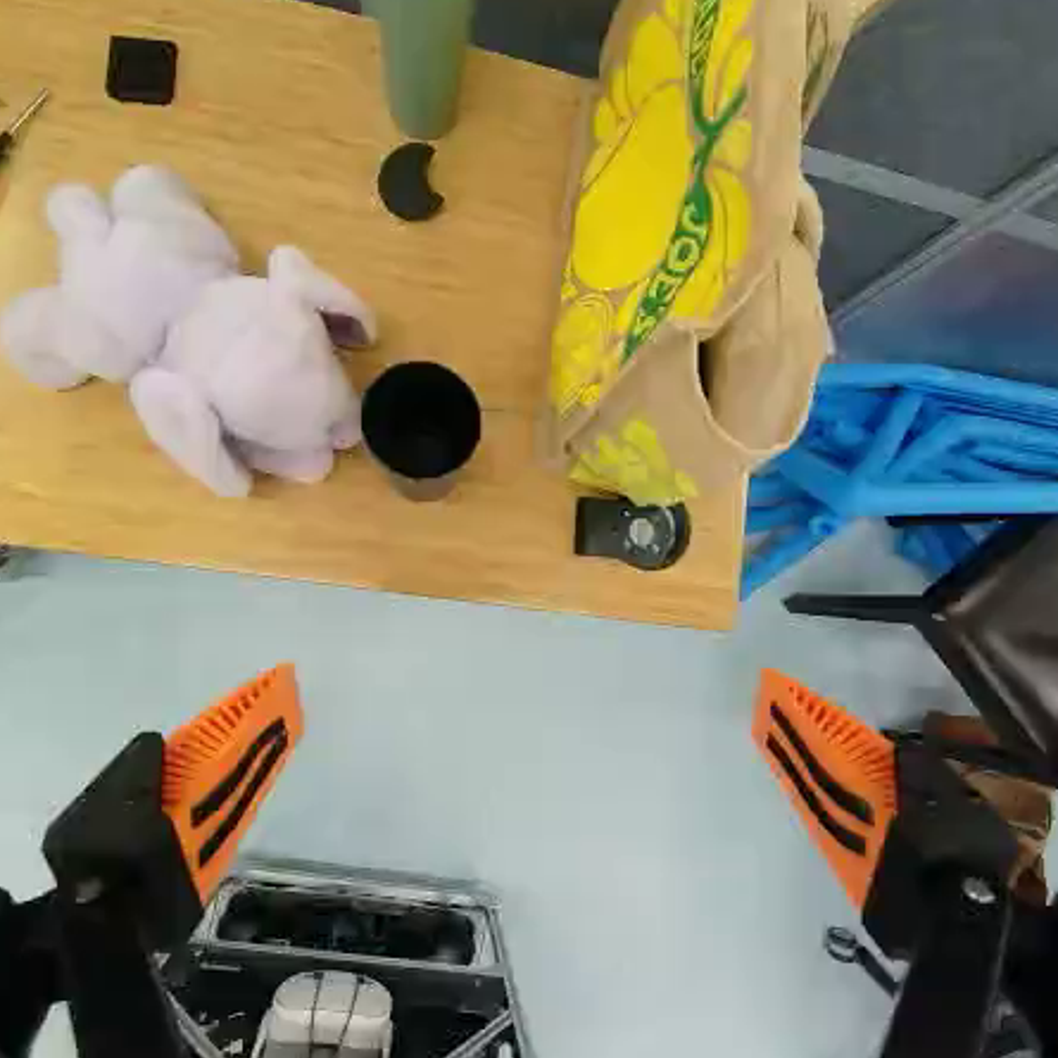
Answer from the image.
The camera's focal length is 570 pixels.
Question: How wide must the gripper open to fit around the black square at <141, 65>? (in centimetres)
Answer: It measures about 6.3 cm.

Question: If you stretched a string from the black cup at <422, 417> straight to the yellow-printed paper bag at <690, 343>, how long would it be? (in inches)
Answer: My estimate is 11.5 in.

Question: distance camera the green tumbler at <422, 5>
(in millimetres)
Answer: 447 mm from the camera.

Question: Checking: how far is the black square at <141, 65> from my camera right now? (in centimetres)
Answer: Depth: 54.3 cm.

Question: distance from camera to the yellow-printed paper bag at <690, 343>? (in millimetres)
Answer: 300 mm, roughly.

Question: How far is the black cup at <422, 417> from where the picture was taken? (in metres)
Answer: Approximately 0.527 m.

